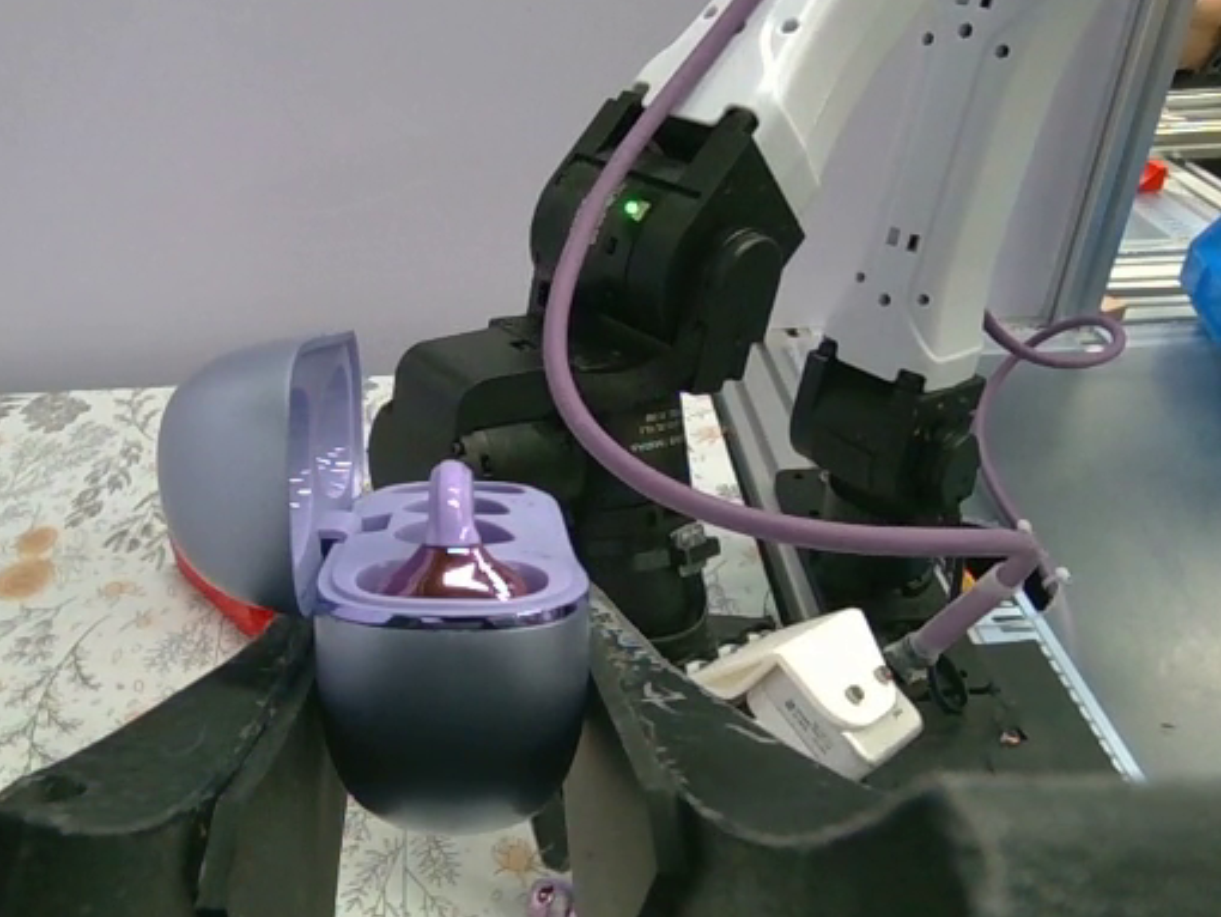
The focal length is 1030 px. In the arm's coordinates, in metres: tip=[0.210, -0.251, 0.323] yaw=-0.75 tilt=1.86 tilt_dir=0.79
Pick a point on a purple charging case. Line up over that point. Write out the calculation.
Purple charging case: at (453, 678)
Going straight down, the gripper lands: below the picture
Error right in the picture ≈ 0.002 m
Error up in the picture ≈ -0.039 m (measured in the arm's xy plane; from this camera angle, the point appears above the landing spot)
Picture right, in the arm's axes = (cos(yaw), sin(yaw)) = (cos(-0.75), sin(-0.75)) = (0.732, -0.682)
Picture up, in the arm's axes = (-sin(yaw), cos(yaw)) = (0.682, 0.732)
Move = error right · picture right + error up · picture up = 0.002 · (0.732, -0.682) + (-0.039) · (0.682, 0.732) = (-0.025, -0.030) m
New position = tip + move = (0.210, -0.251) + (-0.025, -0.030) = (0.185, -0.281) m
Length of the move = √((-0.025)² + (-0.030)²) = 0.039 m
Lined up already (within 0.02 m)? 0.039 ≥ 0.02, so no
